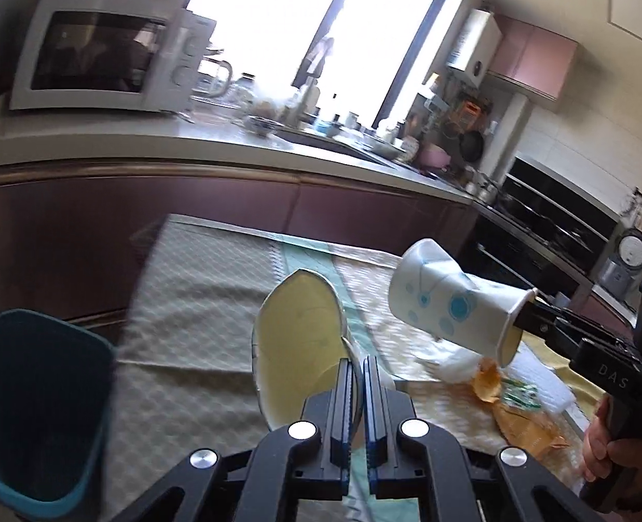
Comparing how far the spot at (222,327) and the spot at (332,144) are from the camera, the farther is the spot at (332,144).
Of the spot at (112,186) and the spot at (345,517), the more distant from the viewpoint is the spot at (112,186).
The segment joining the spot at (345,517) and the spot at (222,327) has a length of 0.19 m.
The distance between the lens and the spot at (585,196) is 1.60 m.
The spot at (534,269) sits 1.56 m from the camera.
